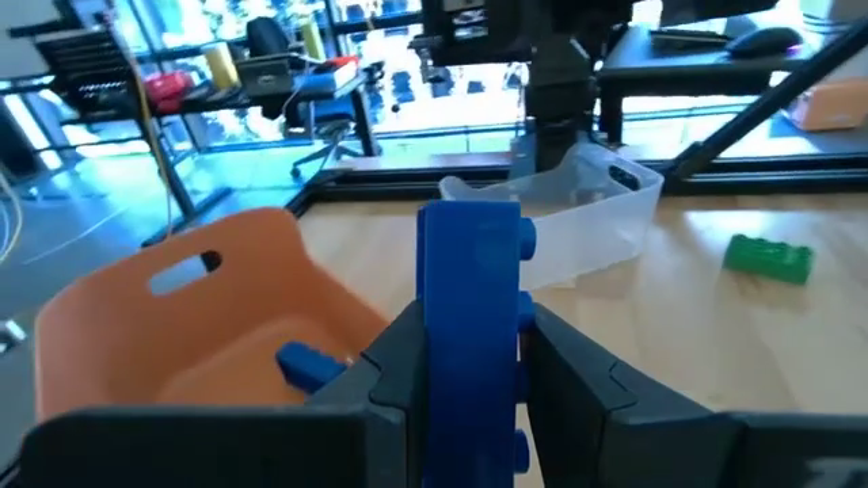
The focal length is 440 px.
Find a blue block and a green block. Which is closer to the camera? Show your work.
Blue block: pixel (312, 368), depth ~ 34.7 cm
Green block: pixel (779, 262), depth ~ 39.4 cm
Depths: 34.7 < 39.4
Answer: blue block
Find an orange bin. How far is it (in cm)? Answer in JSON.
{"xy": [137, 347], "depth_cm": 36.0}
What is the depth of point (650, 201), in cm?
42.5
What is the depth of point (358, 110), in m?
2.222
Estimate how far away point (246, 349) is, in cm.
41.3
